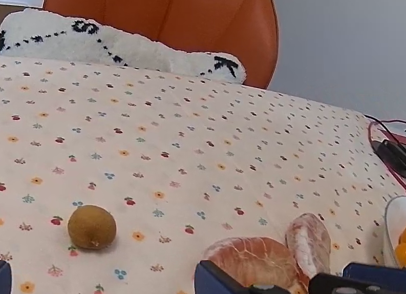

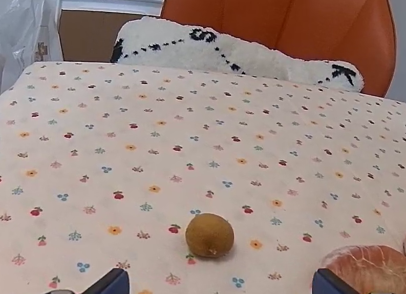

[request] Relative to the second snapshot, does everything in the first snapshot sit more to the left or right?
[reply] Left.
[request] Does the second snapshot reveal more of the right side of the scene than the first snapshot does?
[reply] No.
